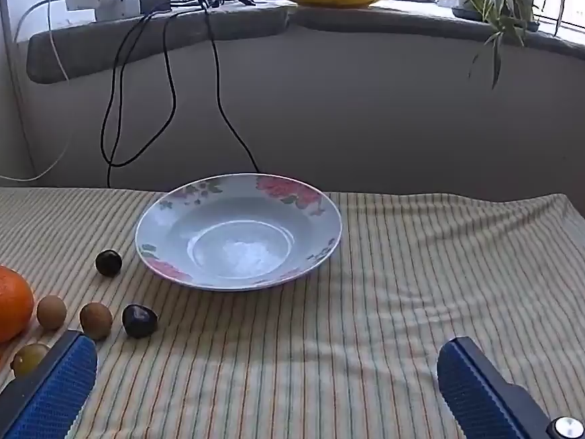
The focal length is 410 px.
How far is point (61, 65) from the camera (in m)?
0.55
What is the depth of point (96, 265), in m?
0.35
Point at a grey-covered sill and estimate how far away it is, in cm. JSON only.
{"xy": [87, 48], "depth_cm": 53.9}
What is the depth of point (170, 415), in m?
0.23
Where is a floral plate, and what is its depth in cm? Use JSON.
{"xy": [229, 230], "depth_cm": 39.4}
